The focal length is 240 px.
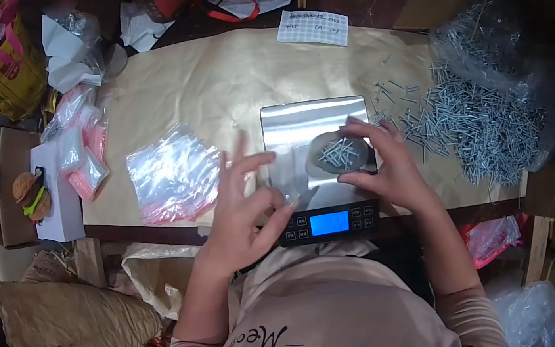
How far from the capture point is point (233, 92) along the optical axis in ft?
1.30

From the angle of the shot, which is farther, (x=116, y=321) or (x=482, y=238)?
(x=482, y=238)

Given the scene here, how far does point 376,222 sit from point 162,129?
15.82 inches

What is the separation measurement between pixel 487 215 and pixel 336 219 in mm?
356

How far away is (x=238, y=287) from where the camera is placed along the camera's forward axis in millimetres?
436

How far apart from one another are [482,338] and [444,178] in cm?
29.8

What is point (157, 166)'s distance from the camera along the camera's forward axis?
38.7 centimetres

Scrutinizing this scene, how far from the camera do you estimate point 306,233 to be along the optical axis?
0.37 meters

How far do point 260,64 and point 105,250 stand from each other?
26.63 inches

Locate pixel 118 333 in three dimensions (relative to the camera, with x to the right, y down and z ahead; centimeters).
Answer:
(-43.8, 42.2, 44.3)

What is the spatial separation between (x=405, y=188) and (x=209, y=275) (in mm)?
251

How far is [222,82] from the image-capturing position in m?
0.40

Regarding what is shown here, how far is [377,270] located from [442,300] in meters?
0.12

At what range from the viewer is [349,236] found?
379 millimetres

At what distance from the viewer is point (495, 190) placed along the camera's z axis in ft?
1.19

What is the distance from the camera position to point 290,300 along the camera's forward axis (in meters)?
0.25

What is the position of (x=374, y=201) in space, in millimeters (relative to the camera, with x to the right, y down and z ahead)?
(152, 44, 361)

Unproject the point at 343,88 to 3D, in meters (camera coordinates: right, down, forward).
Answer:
(0.111, -0.144, 0.385)

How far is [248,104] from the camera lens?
396 millimetres
